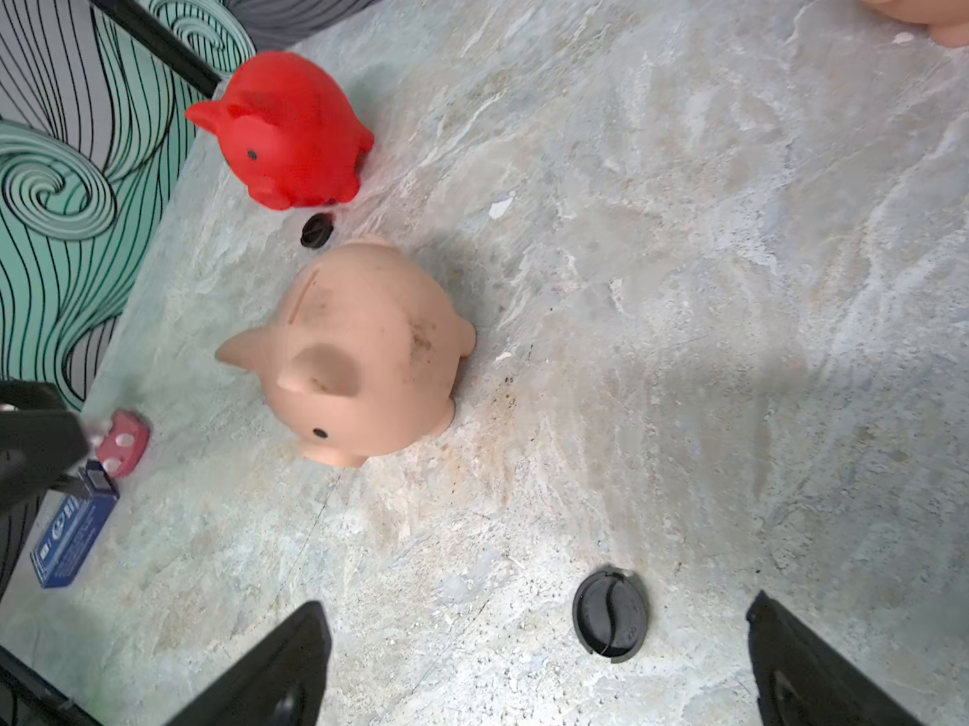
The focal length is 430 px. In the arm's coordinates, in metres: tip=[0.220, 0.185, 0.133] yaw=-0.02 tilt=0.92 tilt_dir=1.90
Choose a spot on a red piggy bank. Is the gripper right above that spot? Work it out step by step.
Red piggy bank: at (284, 123)
Where the gripper would land: (642, 594)
Offset right in the picture ≈ -0.228 m
Offset up in the picture ≈ 0.301 m
Picture right, in the arm's axes = (cos(yaw), sin(yaw)) = (cos(-0.02), sin(-0.02)) = (1.000, -0.020)
Picture up, in the arm's axes = (-sin(yaw), cos(yaw)) = (0.020, 1.000)
Move = offset right * picture right + offset up * picture up = -0.228 * (1.000, -0.020) + 0.301 * (0.020, 1.000) = (-0.222, 0.306) m
Goal = tip + move = (0.220, 0.185) + (-0.222, 0.306) = (-0.002, 0.491) m
Distance to move = sqrt((-0.222)^2 + 0.306^2) = 0.378 m
Lined up (within 0.02 m)? 0.378 >= 0.02, so no
